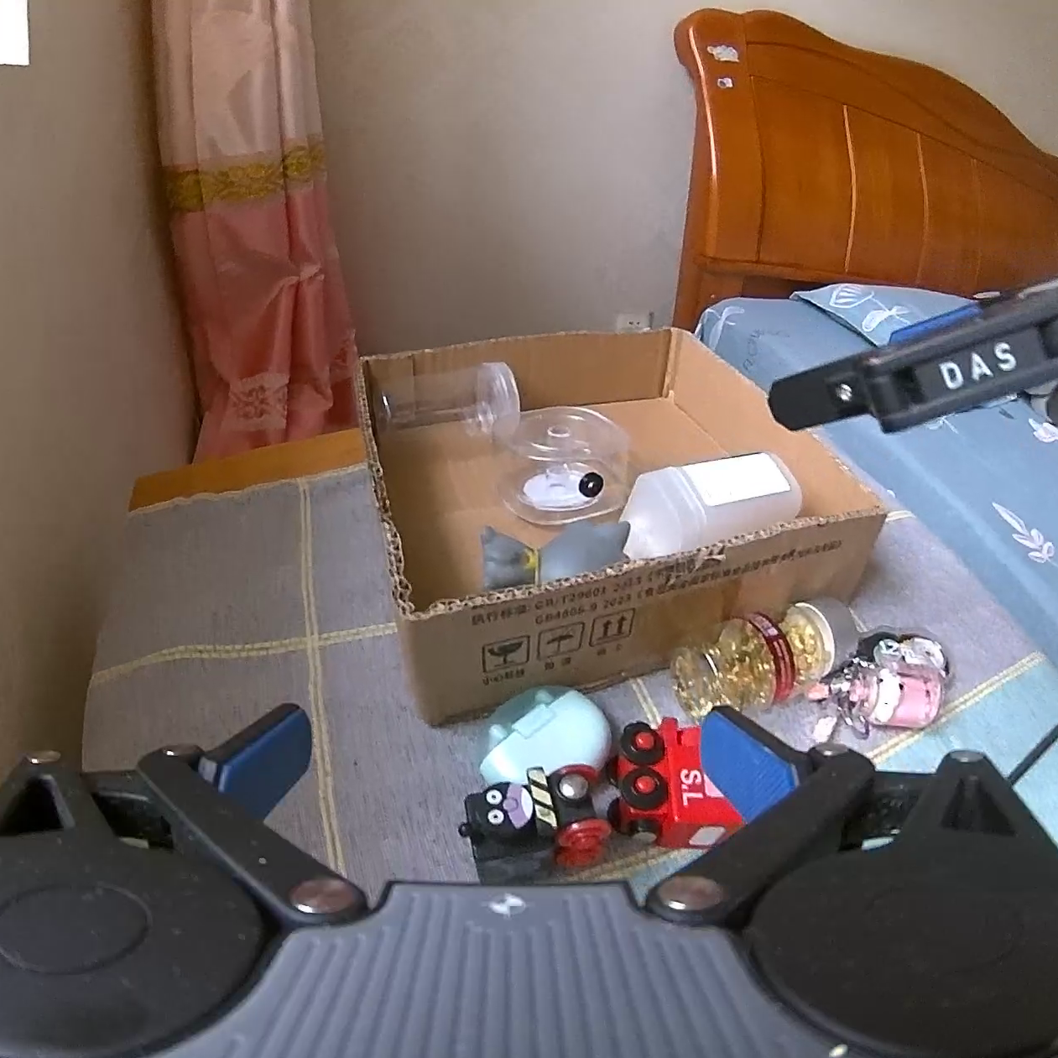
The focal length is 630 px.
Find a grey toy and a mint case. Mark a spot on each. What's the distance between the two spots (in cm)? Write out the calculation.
Grey toy: at (556, 550), depth ≈ 28.5 cm
Mint case: at (548, 735), depth ≈ 25.1 cm
Gap in the image plane ≈ 7.7 cm
Depth gap = 28.5 − 25.1 = 3.4 cm
Total distance = √(gap in the image plane² + depth gap²) = √(7.7² + 3.4²) = 8.4 cm
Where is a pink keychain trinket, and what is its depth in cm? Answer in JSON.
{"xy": [892, 685], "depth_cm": 26.2}
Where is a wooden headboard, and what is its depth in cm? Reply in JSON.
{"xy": [875, 177], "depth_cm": 97.4}
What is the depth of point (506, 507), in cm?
37.2
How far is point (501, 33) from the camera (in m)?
0.81
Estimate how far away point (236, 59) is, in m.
0.50
